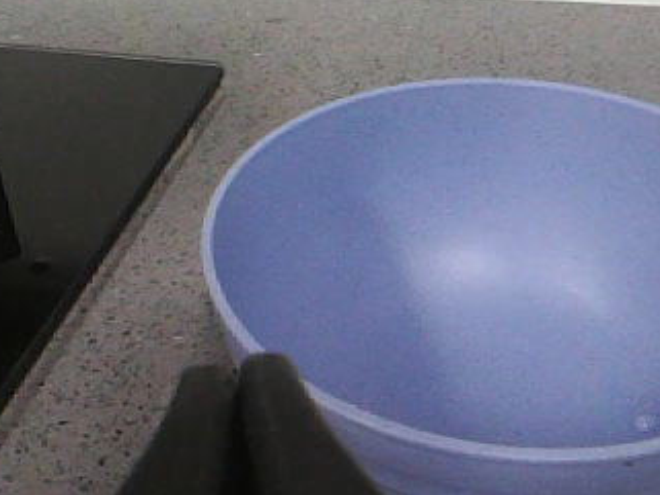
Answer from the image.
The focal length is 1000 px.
What's the length of the vector from the light-blue ribbed bowl at (x=521, y=311) to point (x=562, y=183)? -> approximately 4.0 cm
Depth to point (x=611, y=107), please. -> approximately 29.9 cm
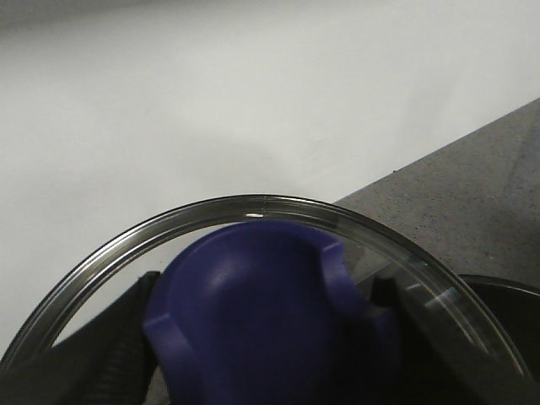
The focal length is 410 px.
What's the length of the vector from point (x=487, y=237) to point (x=400, y=197)? -> approximately 10.1 cm
Depth to point (x=456, y=331), please. -> approximately 8.2 cm
